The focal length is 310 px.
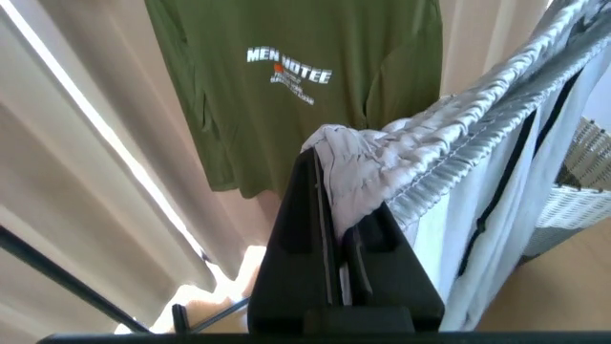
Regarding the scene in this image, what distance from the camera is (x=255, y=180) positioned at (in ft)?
2.39

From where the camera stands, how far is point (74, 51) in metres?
0.48

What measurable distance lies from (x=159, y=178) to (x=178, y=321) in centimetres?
57.3

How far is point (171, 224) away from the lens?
2.657 feet

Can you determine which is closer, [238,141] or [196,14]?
[196,14]

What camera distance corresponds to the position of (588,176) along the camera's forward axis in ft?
2.49

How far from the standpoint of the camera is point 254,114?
558mm

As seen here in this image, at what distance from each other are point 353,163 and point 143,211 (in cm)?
76.8

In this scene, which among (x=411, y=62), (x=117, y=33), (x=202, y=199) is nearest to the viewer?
(x=411, y=62)

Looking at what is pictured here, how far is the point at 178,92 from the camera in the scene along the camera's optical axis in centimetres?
59.1

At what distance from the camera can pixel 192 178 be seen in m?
0.78

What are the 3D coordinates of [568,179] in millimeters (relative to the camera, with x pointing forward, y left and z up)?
(819, -704, -21)

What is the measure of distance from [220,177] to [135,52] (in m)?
0.32

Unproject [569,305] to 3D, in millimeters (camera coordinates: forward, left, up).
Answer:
(891, -768, -386)

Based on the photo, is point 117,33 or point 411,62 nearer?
point 411,62

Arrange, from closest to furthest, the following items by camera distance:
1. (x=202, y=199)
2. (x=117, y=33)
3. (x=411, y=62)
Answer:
(x=411, y=62) → (x=117, y=33) → (x=202, y=199)

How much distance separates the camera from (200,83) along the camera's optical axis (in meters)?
0.56

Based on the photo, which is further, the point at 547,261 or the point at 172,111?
the point at 547,261

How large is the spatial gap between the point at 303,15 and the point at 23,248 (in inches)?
21.13

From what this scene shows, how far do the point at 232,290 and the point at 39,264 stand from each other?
25.54 inches

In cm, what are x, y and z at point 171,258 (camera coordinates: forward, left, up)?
(92.3, 38.7, -25.8)

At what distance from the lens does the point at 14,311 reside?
0.77 m

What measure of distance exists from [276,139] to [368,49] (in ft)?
0.81
